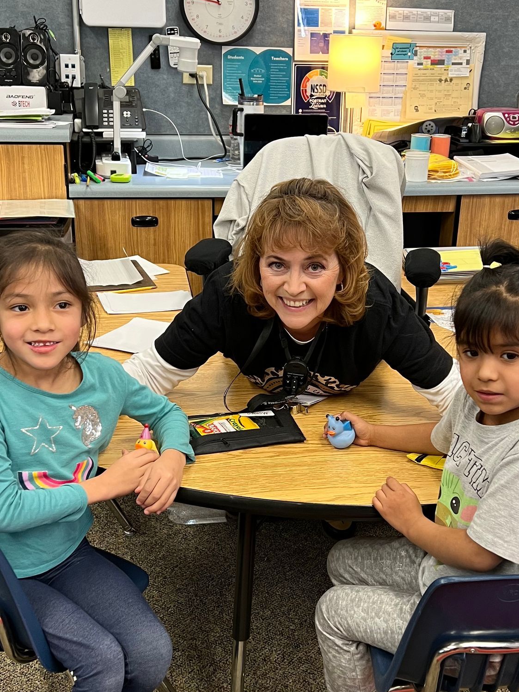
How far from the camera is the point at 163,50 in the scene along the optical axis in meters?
3.41

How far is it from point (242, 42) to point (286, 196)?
7.14 feet

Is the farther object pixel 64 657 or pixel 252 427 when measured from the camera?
pixel 252 427

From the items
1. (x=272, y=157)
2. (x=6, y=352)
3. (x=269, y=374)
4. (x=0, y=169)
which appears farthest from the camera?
(x=0, y=169)

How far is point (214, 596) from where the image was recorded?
80.5 inches

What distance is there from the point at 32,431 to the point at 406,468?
608 mm

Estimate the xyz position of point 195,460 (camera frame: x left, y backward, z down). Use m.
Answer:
(0.11, -1.40, 0.19)

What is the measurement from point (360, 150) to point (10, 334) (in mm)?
1207

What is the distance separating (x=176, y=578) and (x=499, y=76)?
105 inches

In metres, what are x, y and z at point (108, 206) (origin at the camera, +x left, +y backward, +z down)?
(0.54, -3.03, -0.50)

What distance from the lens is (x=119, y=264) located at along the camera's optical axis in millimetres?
2553

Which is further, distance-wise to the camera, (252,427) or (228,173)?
(228,173)

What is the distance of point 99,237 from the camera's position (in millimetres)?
3070

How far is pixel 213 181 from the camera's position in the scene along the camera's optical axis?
10.2 feet

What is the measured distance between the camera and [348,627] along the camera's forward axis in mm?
1352

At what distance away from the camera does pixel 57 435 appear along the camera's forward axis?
1.36 m

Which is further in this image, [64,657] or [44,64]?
[44,64]

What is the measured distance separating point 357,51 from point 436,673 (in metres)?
2.52

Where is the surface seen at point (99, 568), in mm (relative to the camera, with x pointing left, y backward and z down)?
(270, -1423, 376)

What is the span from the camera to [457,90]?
11.9 ft

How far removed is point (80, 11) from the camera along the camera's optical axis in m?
3.25

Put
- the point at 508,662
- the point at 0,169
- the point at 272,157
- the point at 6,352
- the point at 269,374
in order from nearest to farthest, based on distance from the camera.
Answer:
1. the point at 508,662
2. the point at 6,352
3. the point at 269,374
4. the point at 272,157
5. the point at 0,169

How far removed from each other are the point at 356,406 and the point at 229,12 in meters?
2.31
